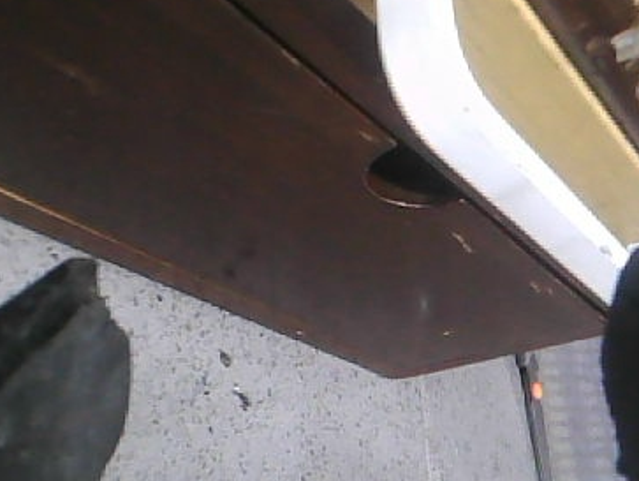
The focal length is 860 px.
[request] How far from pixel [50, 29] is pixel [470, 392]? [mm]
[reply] 352 mm
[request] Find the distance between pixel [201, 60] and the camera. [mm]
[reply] 190 mm
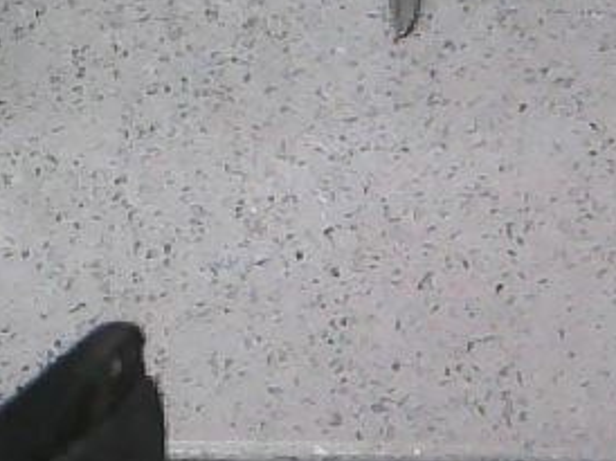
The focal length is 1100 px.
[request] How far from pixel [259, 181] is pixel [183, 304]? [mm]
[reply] 37 mm
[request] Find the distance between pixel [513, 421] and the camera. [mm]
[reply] 267 mm
